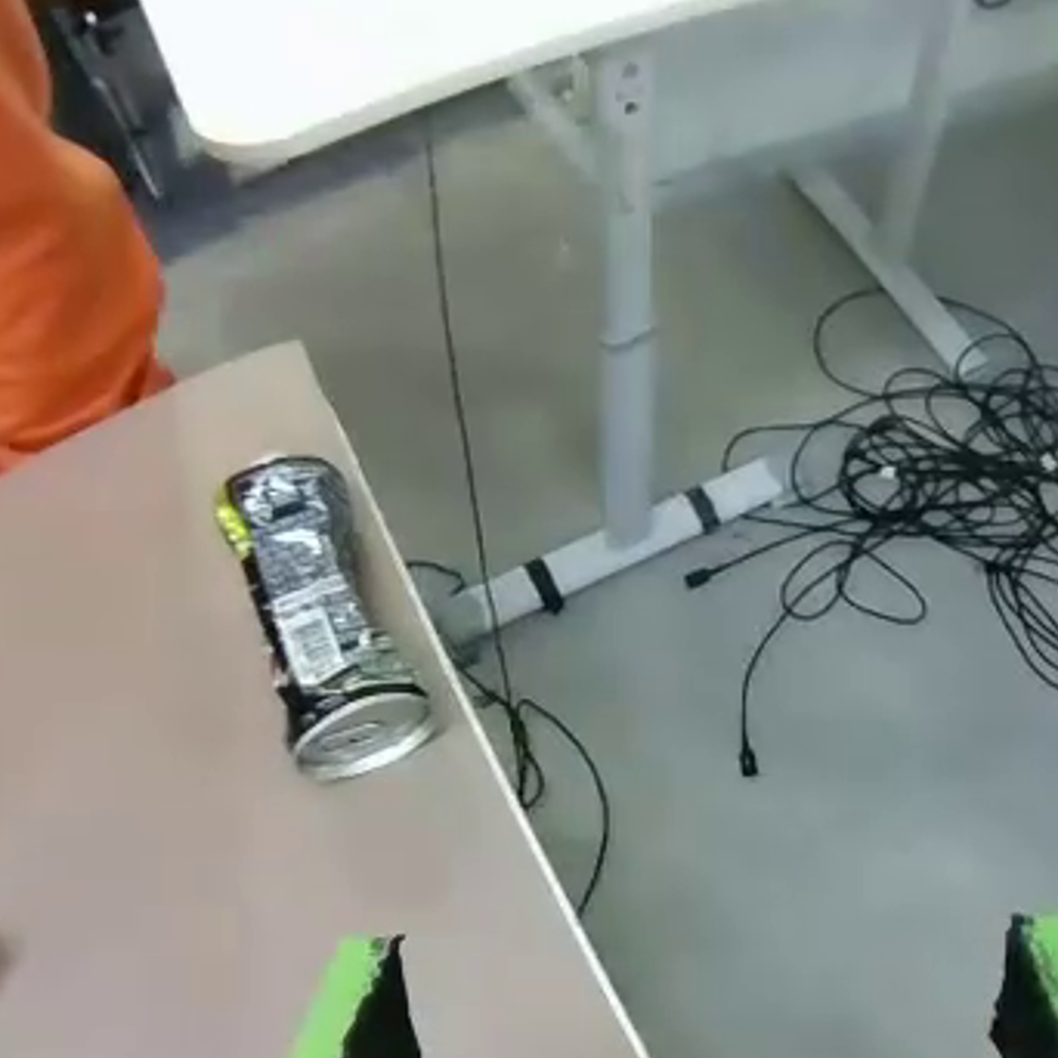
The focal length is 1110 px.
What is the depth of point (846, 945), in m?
1.204
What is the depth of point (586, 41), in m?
0.588
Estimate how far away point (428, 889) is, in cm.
37.3
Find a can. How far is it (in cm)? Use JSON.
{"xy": [357, 703], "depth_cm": 35.5}
